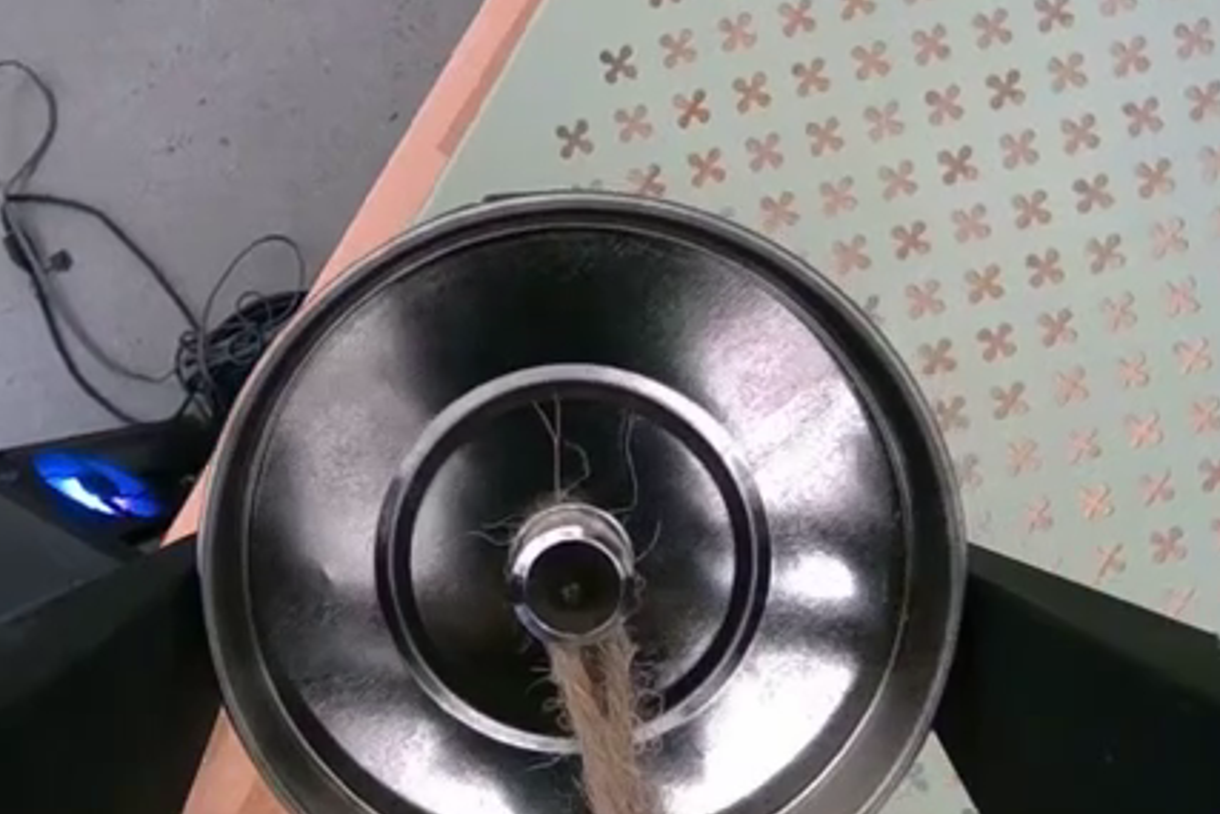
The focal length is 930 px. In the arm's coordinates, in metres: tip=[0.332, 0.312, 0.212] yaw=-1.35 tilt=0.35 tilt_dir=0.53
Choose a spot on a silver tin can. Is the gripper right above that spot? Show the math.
Silver tin can: at (584, 552)
Going straight down, the gripper lands at: (573, 578)
Error right in the picture ≈ 0.001 m
Error up in the picture ≈ 0.006 m
Picture right, in the arm's axes = (cos(yaw), sin(yaw)) = (cos(-1.35), sin(-1.35)) = (0.219, -0.976)
Picture up, in the arm's axes = (-sin(yaw), cos(yaw)) = (0.976, 0.219)
Move = error right × picture right + error up × picture up = 0.001 × (0.219, -0.976) + 0.006 × (0.976, 0.219) = (0.006, 0.000) m
Goal = tip + move = (0.332, 0.312) + (0.006, 0.000) = (0.338, 0.312) m
Length of the move = √(0.006² + 0.000²) = 0.006 m
Lined up (within 0.02 m)? 0.006 < 0.02, so yes
